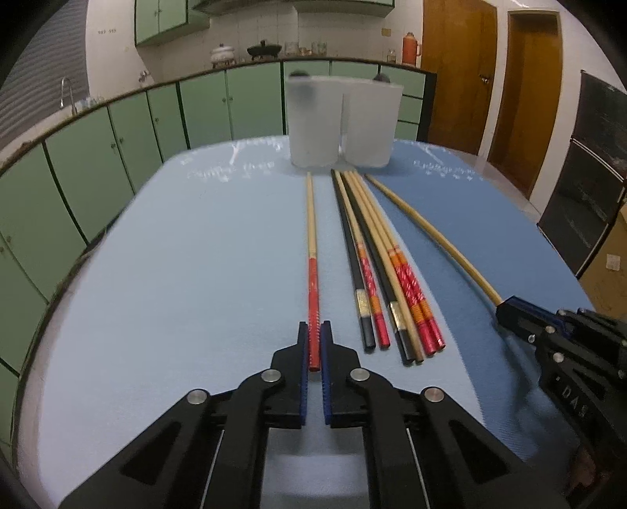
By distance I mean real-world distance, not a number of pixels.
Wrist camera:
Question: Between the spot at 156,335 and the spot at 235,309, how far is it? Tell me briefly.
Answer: Close to 6.1 centimeters.

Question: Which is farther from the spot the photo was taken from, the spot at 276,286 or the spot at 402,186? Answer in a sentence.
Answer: The spot at 402,186 lies farther out.

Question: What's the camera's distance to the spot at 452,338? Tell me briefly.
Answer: Maybe 13.3 centimeters.

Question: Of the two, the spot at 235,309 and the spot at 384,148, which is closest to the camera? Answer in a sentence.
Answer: The spot at 235,309 sits closer.

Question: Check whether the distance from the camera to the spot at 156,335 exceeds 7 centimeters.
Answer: Yep

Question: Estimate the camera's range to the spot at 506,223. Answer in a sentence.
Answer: The spot at 506,223 sits about 23.2 centimeters away.

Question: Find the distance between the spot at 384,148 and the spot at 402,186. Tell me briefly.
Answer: Looks like 6.9 centimeters.

